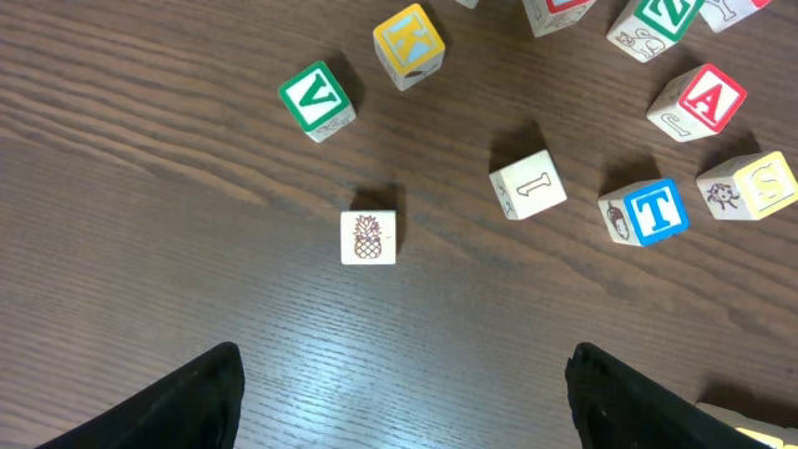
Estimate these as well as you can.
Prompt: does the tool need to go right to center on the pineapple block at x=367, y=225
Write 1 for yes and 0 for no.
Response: 0

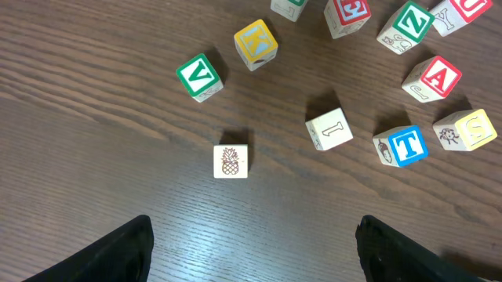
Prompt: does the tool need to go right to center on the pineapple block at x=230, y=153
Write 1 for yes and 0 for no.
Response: 0

